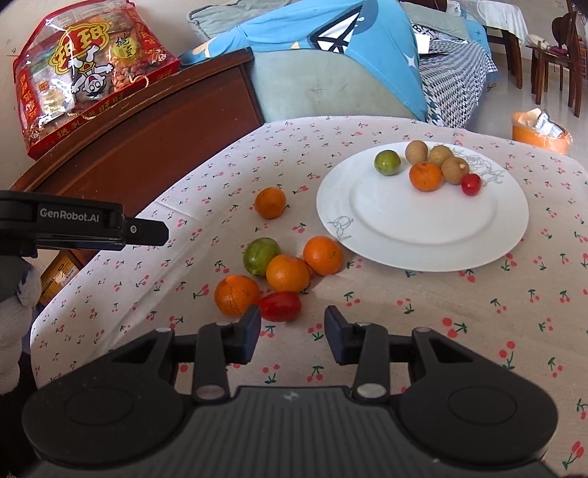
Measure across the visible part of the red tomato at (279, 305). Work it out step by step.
True size ≈ 2.0 cm
Endpoints: (279, 292), (280, 321)
Size in the image = √((280 − 279)² + (321 − 292)²) = 29 px
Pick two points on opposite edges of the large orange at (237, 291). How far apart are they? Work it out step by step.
True size ≈ 3.3 cm
Endpoints: (218, 307), (253, 280)
Size in the image = √((253 − 218)² + (307 − 280)²) = 44 px
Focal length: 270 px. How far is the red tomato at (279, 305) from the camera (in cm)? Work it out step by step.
Depth = focal length × true size ÷ size in the image = 270 × 2.0 ÷ 29 = 18.6 cm
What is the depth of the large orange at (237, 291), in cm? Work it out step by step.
Depth = focal length × true size ÷ size in the image = 270 × 3.3 ÷ 44 = 20.2 cm
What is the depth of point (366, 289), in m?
0.18
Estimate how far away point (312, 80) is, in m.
0.41
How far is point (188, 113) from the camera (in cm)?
40.3
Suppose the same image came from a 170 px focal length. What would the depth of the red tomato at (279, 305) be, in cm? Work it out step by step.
Depth = focal length × true size ÷ size in the image = 170 × 2.0 ÷ 29 = 11.7 cm
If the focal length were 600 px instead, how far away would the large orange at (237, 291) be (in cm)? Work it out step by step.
Depth = focal length × true size ÷ size in the image = 600 × 3.3 ÷ 44 = 45.0 cm
